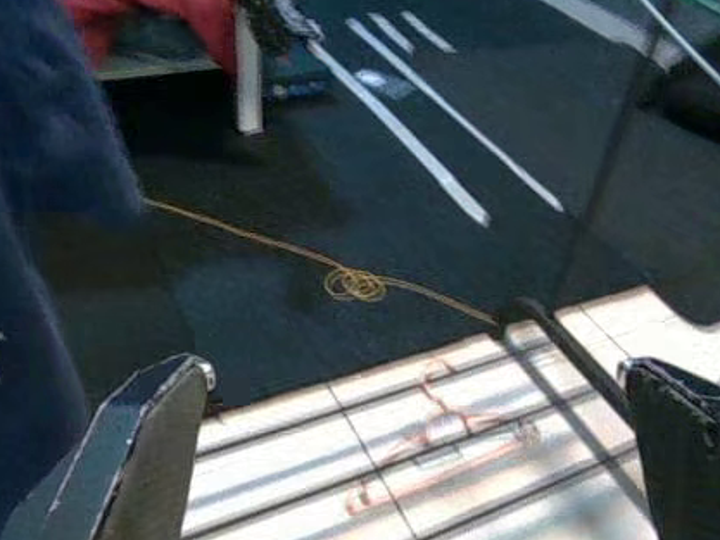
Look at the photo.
Input: camera to the spot at pixel [59, 54] distance pls
A rough figure will do. Write numbers in words.
Output: thirty-five centimetres
Input: camera to the spot at pixel [69, 478] distance pls
A rough figure will do. Write numbers in words.
Output: eight centimetres
Input: camera to the spot at pixel [373, 275] distance pls
A rough figure will do. Write numbers in words.
Output: one hundred twenty-six centimetres
